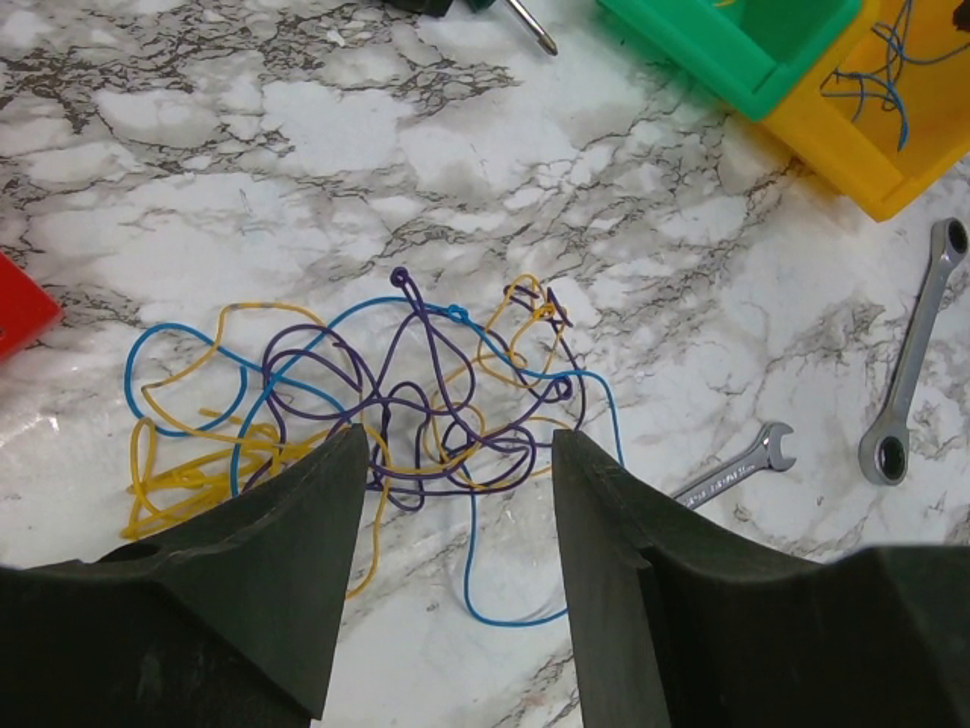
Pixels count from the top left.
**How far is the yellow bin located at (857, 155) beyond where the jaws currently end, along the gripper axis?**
Approximately 243 mm

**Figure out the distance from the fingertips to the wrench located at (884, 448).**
Approximately 355 mm

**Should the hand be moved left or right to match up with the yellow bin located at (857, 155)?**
Right

